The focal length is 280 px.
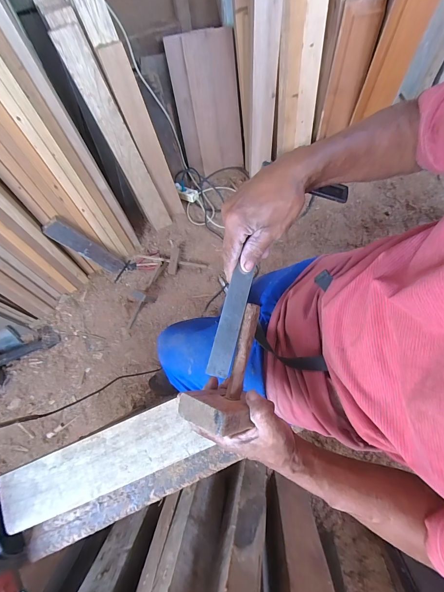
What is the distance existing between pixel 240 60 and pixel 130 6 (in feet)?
1.459

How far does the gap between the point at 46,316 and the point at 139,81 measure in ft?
3.569

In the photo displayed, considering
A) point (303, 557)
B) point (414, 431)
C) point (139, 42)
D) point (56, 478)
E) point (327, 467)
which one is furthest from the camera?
point (139, 42)

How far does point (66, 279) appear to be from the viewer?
1.284 metres

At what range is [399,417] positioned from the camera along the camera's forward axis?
0.286 m

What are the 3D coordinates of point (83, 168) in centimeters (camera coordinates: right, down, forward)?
(-50.8, -46.7, 103.8)

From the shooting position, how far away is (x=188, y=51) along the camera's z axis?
3.736ft

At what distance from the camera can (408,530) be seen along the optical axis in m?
0.295

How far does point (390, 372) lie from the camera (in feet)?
0.964

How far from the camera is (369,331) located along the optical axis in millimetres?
309

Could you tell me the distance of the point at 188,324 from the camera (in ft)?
1.933

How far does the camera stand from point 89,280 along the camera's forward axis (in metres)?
1.361

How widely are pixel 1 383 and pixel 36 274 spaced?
1.629 feet

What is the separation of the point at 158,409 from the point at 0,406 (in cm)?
102.7

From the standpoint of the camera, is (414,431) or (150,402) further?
(150,402)

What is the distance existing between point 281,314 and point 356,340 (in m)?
0.174

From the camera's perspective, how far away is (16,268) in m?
1.131

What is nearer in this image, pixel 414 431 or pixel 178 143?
pixel 414 431

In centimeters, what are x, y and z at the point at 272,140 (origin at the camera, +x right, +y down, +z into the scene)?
(26.9, -81.6, 146.7)

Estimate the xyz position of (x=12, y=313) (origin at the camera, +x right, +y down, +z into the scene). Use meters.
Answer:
(-0.927, 0.081, 1.234)

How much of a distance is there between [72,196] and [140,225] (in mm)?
389

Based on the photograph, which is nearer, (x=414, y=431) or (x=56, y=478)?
(x=414, y=431)

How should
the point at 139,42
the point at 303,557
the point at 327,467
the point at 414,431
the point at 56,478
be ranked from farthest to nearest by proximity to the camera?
the point at 139,42 → the point at 303,557 → the point at 56,478 → the point at 327,467 → the point at 414,431
